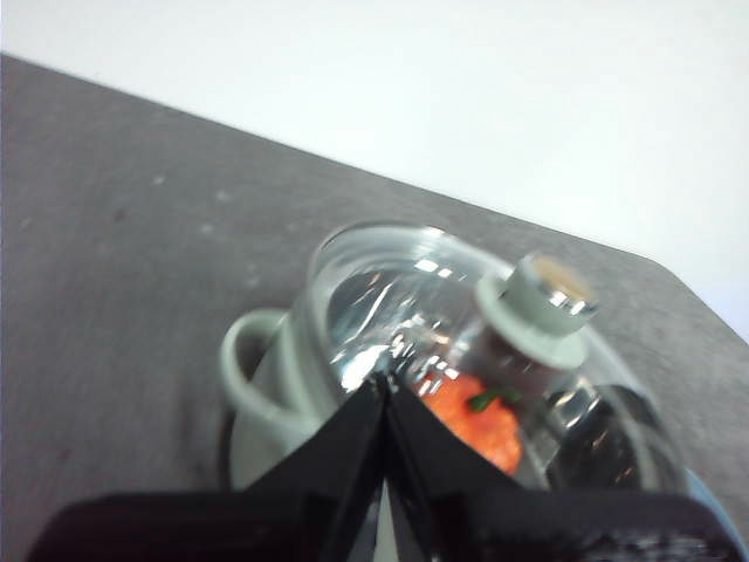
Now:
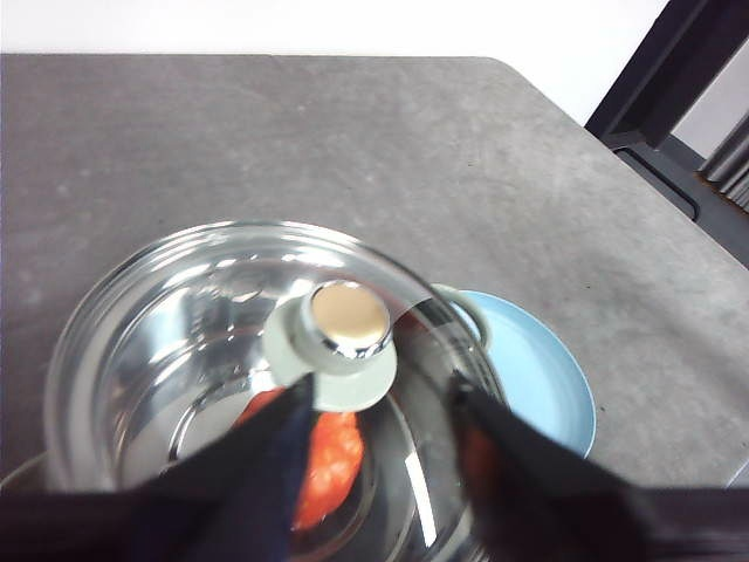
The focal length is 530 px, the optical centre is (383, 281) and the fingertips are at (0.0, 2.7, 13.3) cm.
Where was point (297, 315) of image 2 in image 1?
[516, 270]
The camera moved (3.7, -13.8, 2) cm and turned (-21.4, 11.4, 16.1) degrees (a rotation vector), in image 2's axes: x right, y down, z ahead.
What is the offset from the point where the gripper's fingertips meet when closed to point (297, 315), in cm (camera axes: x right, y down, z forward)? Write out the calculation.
Same point in image 1: (516, 270)
Lens distortion: small
Without the rotation = (516, 270) rotated by (21.4, -11.4, -16.1) degrees = (377, 41)
Parallax in y = 41 - 315 = -274 px
Pixels from centre = 41 - 281 = -240 px
Depth = (focal length * move down - pixels from centre * move ahead) / parallax = (530 * (-13.8) - (-240) * 2) / (-274) = (-7314 - (-480)) / (-274) = -6834 / (-274) = 24.9 cm
Right of the camera = (x - centre x) * depth / focal length = (297 - 383) * 24.9 / 530 = -4.0 cm
Down from the camera = (y - centre y) * depth / focal length = (315 - 281) * 24.9 / 530 = 1.6 cm
Offset = (right, down, depth) - fingertips = (-4.0, 1.6, 24.9) - (0.0, 2.7, 13.3) = (-4.0, -1.1, 11.6) cm
If I closed now, would that point be between the fingertips? no
